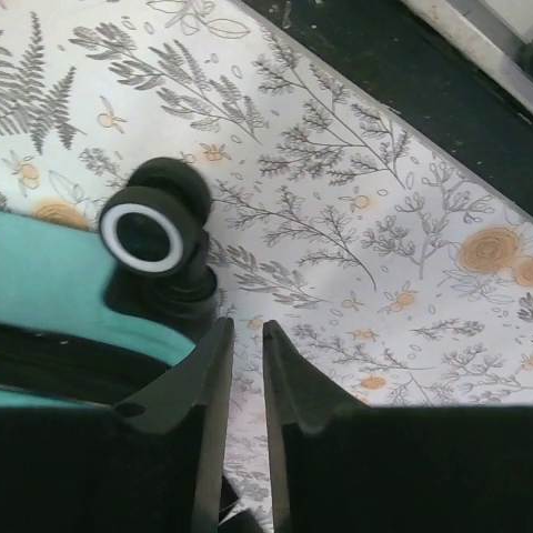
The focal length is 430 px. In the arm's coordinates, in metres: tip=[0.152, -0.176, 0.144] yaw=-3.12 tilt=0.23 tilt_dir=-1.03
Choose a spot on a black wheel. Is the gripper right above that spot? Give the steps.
Black wheel: at (167, 174)
Where the gripper would land: (276, 159)
Offset right in the picture ≈ -0.061 m
Offset up in the picture ≈ -0.004 m
Picture right, in the arm's axes = (cos(yaw), sin(yaw)) = (cos(-3.12), sin(-3.12)) = (-1.000, -0.022)
Picture up, in the arm's axes = (-sin(yaw), cos(yaw)) = (0.022, -1.000)
Move = offset right × picture right + offset up × picture up = -0.061 × (-1.000, -0.022) + (-0.004) × (0.022, -1.000) = (0.061, 0.005) m
New position = tip + move = (0.152, -0.176) + (0.061, 0.005) = (0.213, -0.171) m
Distance to move = √(0.061² + 0.005²) = 0.061 m
Lined up (within 0.02 m)? 0.061 ≥ 0.02, so no
